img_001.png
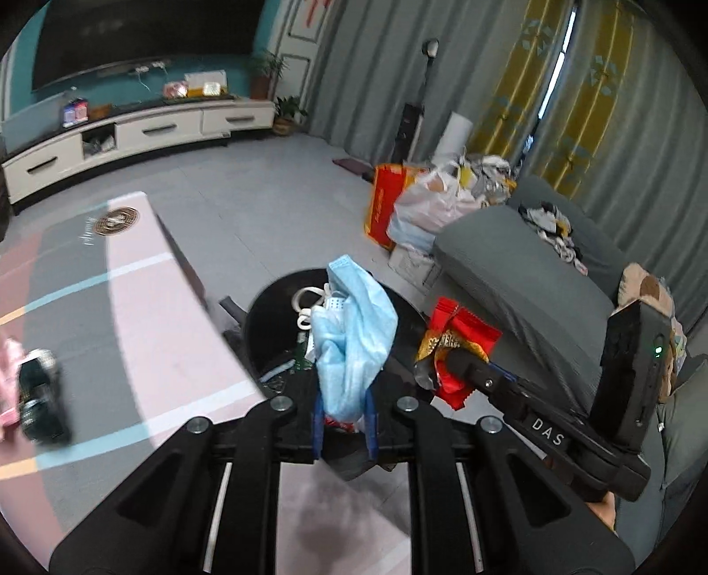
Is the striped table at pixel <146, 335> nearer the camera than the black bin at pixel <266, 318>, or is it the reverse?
striped table
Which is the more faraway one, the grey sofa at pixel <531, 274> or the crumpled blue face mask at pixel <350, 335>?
grey sofa
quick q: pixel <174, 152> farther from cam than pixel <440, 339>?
Yep.
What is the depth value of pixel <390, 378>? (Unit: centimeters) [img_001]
9.4
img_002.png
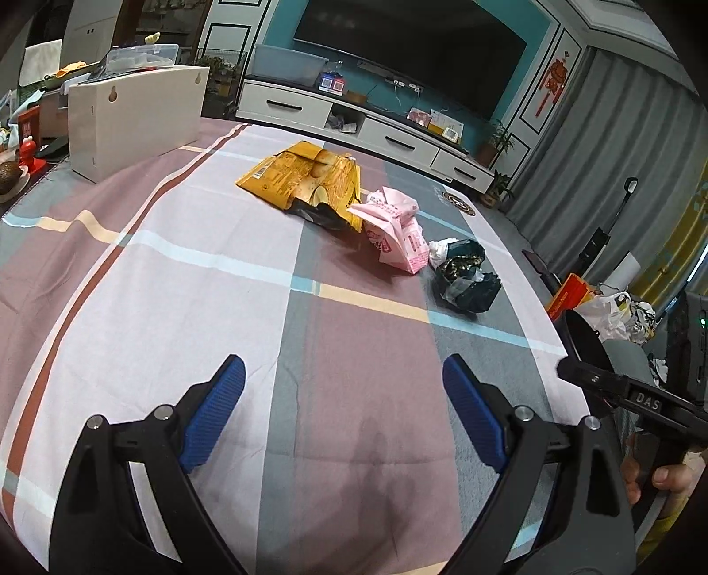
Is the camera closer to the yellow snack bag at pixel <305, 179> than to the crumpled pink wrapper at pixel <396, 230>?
Nope.
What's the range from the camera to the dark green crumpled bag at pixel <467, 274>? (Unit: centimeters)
23.2
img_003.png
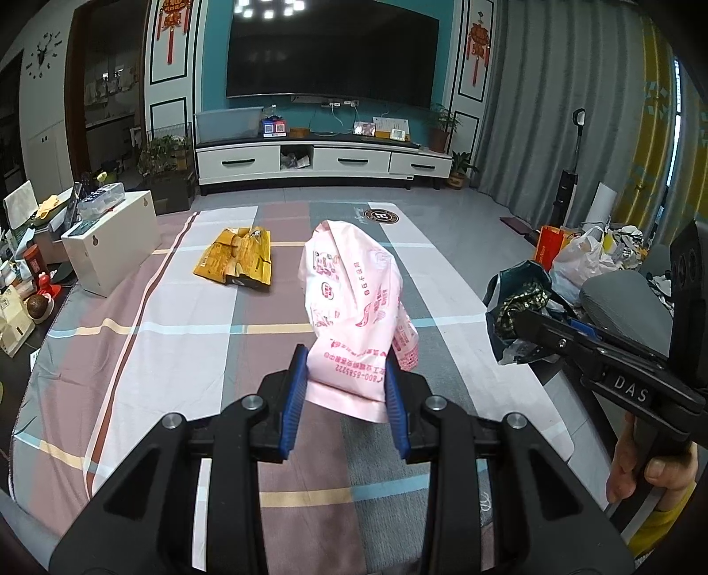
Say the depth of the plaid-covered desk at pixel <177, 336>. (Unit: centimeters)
30.4
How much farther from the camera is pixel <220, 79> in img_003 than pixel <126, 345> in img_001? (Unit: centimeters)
124.1
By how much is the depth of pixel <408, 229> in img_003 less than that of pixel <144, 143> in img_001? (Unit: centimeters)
59.4
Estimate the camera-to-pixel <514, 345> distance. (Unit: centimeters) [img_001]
62.1
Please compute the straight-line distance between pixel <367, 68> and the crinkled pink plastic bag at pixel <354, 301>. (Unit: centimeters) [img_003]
227.8
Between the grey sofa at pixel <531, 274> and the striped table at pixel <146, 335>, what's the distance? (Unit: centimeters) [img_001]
81.0
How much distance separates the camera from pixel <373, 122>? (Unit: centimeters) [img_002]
159.0
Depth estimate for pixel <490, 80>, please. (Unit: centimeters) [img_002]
149.2
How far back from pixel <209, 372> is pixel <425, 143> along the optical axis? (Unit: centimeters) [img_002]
157.8
